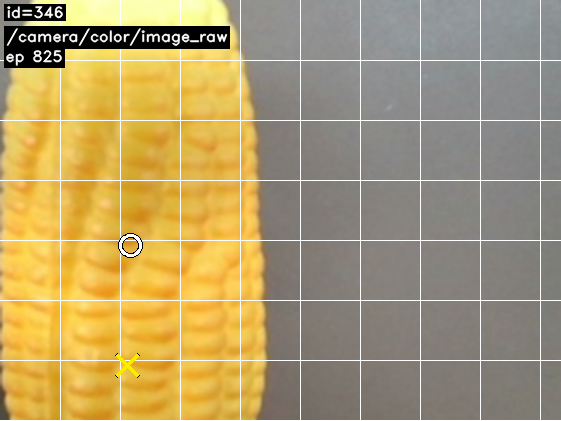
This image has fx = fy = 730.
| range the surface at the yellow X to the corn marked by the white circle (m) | 0.019 |
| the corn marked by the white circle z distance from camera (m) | 0.109 |
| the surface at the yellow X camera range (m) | 0.112 |
